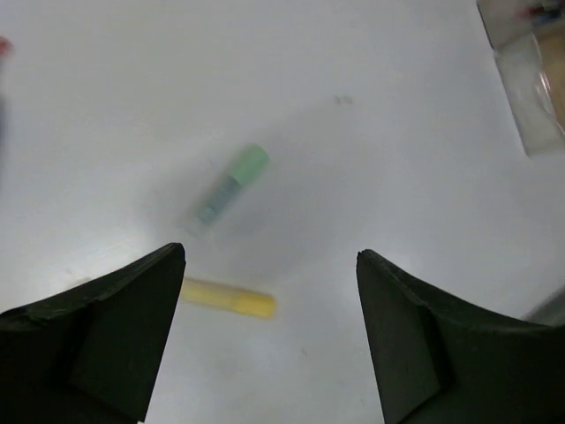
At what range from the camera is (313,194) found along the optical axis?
15.83 inches

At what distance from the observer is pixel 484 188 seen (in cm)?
47.4

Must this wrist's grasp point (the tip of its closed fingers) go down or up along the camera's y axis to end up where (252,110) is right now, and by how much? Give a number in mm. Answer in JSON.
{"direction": "up", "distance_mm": 131}

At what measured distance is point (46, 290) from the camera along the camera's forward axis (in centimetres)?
32.4

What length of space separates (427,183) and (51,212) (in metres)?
0.426

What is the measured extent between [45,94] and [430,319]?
1.256 ft

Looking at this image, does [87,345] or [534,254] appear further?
[534,254]

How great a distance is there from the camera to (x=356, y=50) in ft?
1.371

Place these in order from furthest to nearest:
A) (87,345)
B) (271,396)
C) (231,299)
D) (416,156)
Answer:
(416,156) → (271,396) → (231,299) → (87,345)

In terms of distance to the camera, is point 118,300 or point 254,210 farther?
point 254,210

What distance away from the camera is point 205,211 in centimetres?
36.6

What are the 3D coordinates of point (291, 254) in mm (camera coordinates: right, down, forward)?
(10, 45, 394)

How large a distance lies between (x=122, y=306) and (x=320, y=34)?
0.401m

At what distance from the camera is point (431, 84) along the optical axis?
17.67 inches

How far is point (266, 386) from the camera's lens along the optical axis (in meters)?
0.386

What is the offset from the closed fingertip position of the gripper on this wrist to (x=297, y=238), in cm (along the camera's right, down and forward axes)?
(2.4, 0.9, 24.7)

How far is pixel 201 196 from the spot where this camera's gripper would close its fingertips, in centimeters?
23.3

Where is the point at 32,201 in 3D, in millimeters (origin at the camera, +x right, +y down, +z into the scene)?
(-234, -12, 321)

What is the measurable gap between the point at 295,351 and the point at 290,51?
13.47 inches

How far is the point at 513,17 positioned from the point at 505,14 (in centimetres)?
1.4

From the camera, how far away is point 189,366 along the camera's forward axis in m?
0.362

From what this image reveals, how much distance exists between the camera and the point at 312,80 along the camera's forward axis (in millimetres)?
402

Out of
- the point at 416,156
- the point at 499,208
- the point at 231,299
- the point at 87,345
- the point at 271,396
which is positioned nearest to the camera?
the point at 87,345

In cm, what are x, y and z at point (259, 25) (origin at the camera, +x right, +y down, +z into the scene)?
(-2.6, -21.1, 38.4)

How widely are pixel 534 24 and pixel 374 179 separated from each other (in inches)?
13.69

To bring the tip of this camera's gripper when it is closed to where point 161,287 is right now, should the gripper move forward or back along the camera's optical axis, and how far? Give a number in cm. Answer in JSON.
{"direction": "back", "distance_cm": 2.5}

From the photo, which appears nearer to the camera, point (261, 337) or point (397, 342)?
point (397, 342)
